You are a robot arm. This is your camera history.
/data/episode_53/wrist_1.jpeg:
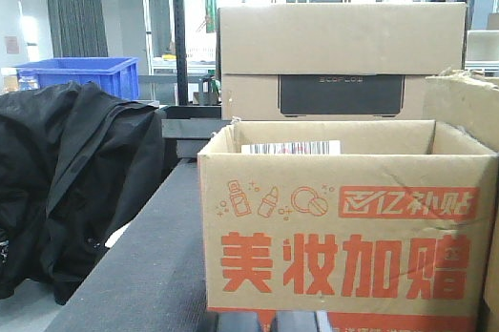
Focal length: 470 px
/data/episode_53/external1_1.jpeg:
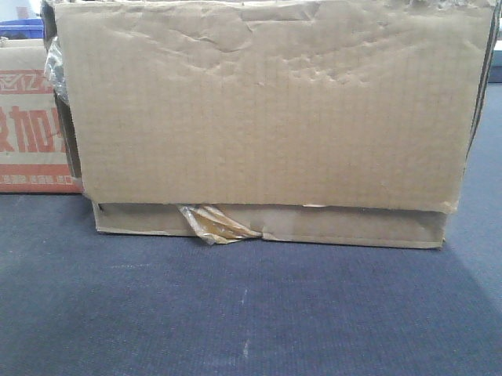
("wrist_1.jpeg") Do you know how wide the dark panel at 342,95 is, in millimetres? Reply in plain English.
I'd say 69 mm.

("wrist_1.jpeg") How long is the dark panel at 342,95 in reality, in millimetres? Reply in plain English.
I'd put the dark panel at 342,95 at 229 mm.

